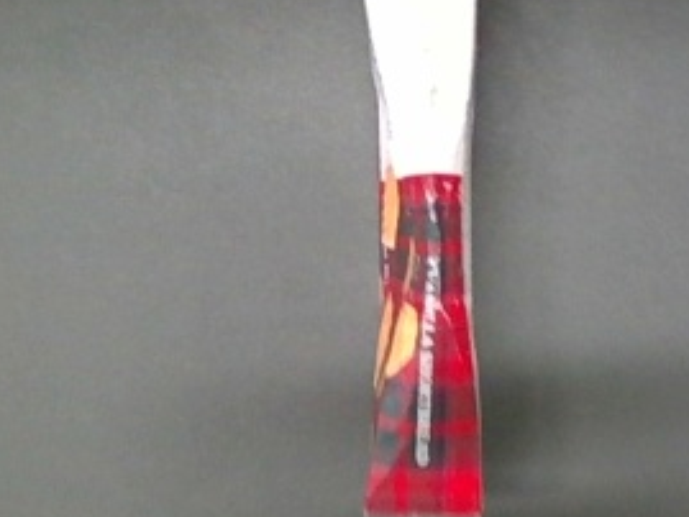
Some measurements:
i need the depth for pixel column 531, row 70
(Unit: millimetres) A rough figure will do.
roughly 432 mm
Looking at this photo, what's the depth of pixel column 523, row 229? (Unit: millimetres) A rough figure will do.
roughly 436 mm
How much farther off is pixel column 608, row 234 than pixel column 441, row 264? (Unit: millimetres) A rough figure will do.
roughly 90 mm
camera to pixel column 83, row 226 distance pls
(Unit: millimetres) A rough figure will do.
roughly 464 mm
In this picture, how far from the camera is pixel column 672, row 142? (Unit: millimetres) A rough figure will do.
roughly 425 mm
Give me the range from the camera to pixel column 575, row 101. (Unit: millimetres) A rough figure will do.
roughly 430 mm
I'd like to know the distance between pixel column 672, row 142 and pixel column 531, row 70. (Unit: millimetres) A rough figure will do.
roughly 70 mm
